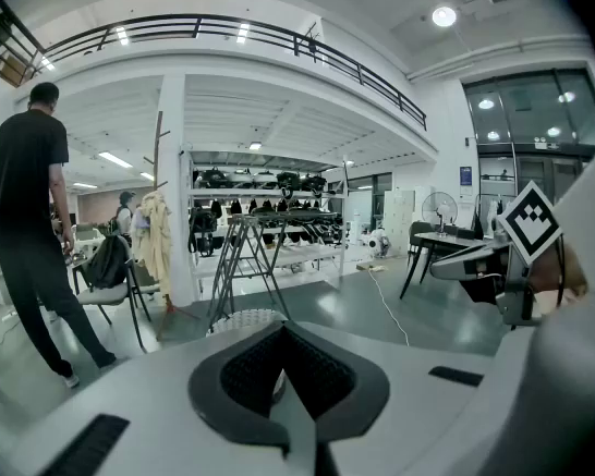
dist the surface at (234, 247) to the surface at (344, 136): 3.7 meters
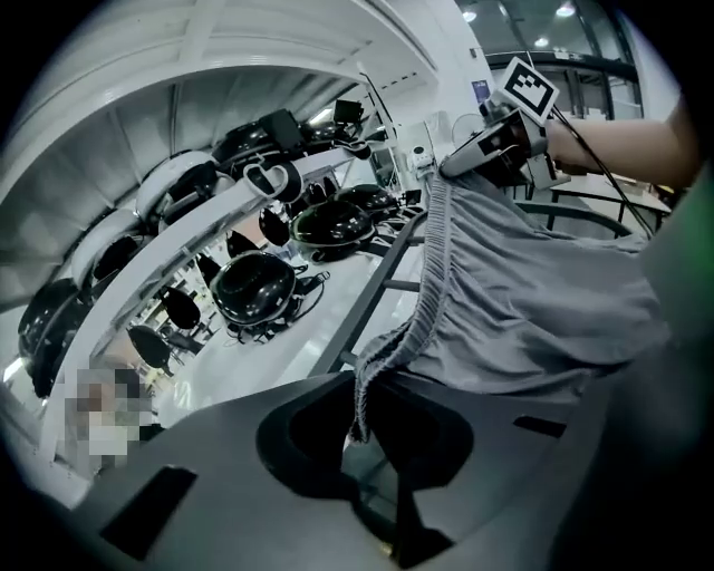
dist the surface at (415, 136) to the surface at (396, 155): 3.0 meters
